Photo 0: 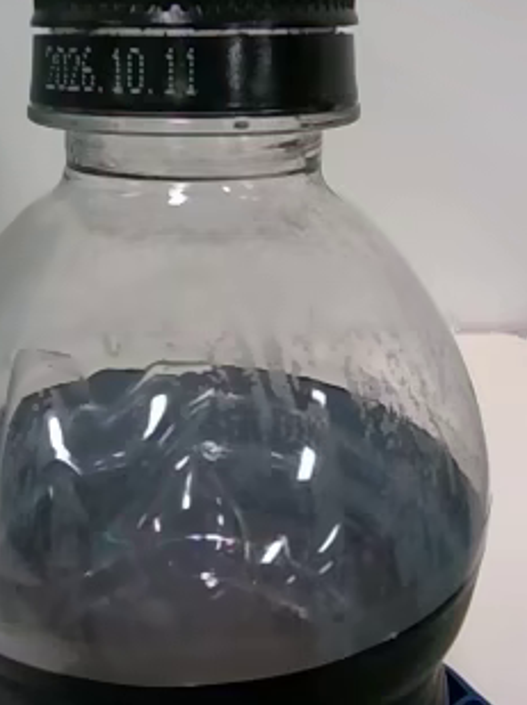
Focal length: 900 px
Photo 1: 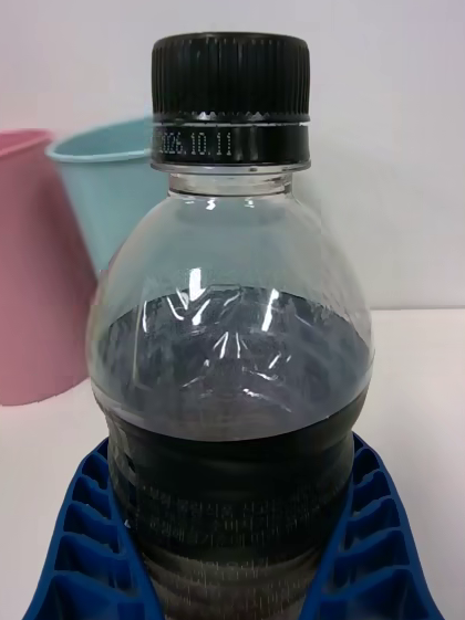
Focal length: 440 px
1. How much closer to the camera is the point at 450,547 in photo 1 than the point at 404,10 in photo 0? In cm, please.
5.7
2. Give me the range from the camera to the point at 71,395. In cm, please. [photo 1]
42.2
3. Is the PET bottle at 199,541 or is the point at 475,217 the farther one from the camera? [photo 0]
point at 475,217
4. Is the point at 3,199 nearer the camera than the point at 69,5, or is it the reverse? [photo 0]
point at 69,5
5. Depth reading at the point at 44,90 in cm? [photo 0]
8.9
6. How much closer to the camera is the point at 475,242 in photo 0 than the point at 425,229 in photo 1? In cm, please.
5.8
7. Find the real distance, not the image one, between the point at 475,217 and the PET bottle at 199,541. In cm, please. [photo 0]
29.9
